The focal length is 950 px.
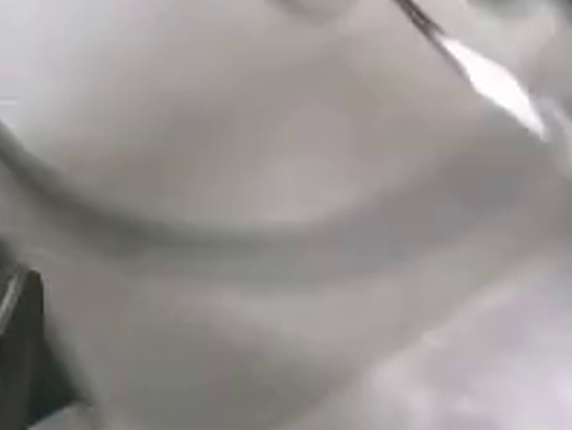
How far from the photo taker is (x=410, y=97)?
93.9cm

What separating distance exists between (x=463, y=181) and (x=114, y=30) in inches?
17.06

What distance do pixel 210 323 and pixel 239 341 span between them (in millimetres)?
48

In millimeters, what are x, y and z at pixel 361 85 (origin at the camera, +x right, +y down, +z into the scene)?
(70, -119, 906)

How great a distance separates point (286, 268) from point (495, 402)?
0.271 meters

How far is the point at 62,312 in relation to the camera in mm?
879

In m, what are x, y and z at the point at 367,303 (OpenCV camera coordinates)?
(0.091, 0.102, 1.072)

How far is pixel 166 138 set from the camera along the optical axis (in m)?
0.841

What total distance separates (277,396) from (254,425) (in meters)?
0.046

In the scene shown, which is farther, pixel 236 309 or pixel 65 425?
pixel 236 309

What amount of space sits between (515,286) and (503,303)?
0.099ft

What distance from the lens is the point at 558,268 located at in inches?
43.31

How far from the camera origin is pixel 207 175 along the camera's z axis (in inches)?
34.72

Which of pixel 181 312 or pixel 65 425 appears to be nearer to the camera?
pixel 65 425

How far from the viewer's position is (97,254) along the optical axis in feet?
2.865

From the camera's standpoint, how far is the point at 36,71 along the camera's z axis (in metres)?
0.760

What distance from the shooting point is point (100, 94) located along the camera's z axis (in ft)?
2.600

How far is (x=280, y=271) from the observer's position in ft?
3.229

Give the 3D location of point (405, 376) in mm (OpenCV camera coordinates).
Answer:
(135, 185, 1070)

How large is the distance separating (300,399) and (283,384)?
0.038m
